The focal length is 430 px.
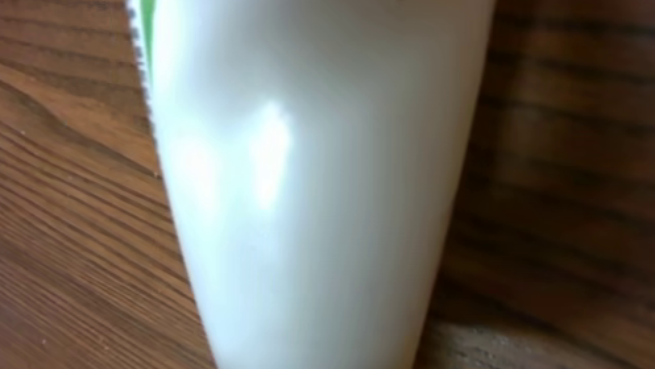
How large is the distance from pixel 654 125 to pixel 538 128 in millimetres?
17

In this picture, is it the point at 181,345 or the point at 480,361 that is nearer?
the point at 480,361

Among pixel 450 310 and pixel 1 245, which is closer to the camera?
pixel 450 310

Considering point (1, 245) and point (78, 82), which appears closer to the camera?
point (78, 82)

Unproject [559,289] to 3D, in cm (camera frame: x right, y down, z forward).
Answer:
(4.5, 2.0, 8.4)

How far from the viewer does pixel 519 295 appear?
0.087 metres

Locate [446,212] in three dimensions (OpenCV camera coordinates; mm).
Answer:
(17, 4, 63)

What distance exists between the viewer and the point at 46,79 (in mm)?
124

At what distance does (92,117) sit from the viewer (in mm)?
121

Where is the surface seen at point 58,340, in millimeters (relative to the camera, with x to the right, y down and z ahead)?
(-113, 65, 174)

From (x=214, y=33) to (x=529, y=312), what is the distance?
80 mm

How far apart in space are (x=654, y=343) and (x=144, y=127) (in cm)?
12.4

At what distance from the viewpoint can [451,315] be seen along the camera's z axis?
9.5cm

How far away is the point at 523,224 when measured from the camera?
8.3cm

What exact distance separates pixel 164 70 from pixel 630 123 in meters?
0.072

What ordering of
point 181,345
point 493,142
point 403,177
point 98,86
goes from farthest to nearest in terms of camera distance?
point 181,345 > point 98,86 > point 493,142 > point 403,177

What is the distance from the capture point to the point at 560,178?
78mm

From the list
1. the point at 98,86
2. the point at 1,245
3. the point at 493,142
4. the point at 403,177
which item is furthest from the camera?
the point at 1,245

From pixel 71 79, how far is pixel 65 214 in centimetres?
4.9

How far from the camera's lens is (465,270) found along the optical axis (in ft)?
0.297

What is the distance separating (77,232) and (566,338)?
146 mm

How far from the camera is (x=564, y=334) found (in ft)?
0.282

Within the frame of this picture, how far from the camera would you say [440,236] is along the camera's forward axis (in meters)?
0.064
